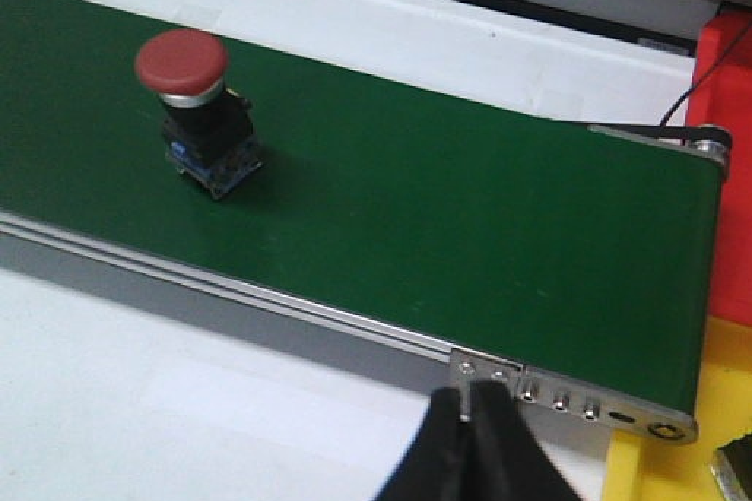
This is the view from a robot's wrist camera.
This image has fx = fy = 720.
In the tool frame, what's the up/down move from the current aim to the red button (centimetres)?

up 3.6

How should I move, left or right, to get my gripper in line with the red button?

left

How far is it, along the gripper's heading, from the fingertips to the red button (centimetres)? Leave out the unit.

21.7

